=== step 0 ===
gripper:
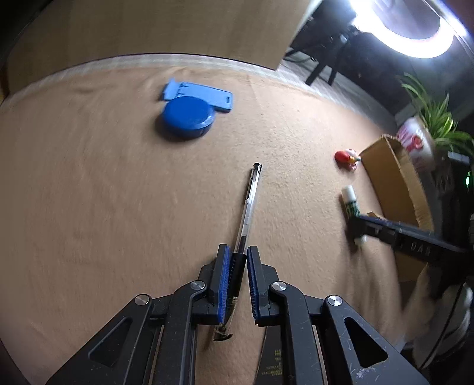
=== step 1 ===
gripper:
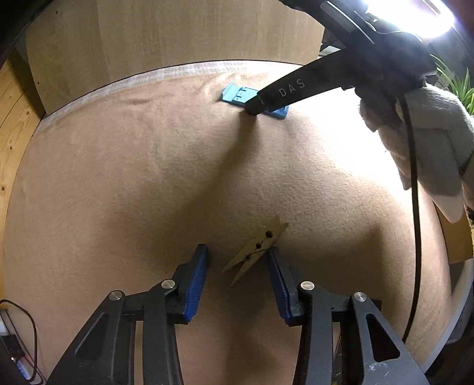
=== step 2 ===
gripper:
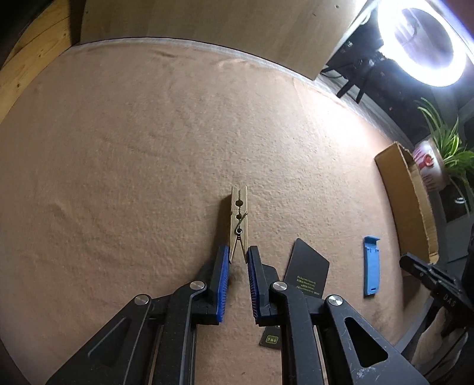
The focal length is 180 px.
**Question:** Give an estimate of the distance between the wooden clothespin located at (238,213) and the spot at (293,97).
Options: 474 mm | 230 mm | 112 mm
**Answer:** 230 mm

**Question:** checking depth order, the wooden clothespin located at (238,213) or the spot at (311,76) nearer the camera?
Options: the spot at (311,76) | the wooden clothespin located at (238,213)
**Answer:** the wooden clothespin located at (238,213)

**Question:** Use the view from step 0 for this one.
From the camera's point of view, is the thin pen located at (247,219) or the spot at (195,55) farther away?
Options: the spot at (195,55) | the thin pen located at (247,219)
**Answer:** the spot at (195,55)

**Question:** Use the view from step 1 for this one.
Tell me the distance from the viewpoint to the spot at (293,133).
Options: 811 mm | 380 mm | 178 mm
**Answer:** 178 mm

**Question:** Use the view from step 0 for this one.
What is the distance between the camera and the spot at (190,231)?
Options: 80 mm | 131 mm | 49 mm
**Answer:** 131 mm

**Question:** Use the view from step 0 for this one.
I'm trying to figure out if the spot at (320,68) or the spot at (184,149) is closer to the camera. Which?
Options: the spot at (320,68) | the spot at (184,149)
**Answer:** the spot at (184,149)

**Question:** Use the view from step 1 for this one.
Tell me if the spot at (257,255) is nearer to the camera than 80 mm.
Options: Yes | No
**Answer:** No

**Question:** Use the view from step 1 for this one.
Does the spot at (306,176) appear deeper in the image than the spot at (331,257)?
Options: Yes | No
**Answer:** Yes

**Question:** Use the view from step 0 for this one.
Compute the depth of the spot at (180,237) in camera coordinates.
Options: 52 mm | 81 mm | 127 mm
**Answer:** 127 mm

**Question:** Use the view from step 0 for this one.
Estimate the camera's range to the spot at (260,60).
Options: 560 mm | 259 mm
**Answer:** 259 mm

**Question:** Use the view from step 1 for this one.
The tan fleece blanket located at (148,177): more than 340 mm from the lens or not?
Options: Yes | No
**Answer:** No

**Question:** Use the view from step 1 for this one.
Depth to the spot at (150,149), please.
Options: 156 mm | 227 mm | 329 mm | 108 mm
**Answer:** 156 mm

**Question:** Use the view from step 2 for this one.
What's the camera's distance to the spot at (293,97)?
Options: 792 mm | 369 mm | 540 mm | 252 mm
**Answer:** 252 mm

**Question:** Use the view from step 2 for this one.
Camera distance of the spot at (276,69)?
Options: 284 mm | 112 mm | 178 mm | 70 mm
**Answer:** 284 mm

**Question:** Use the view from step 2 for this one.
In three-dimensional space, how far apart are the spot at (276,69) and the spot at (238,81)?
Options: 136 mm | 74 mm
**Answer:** 136 mm

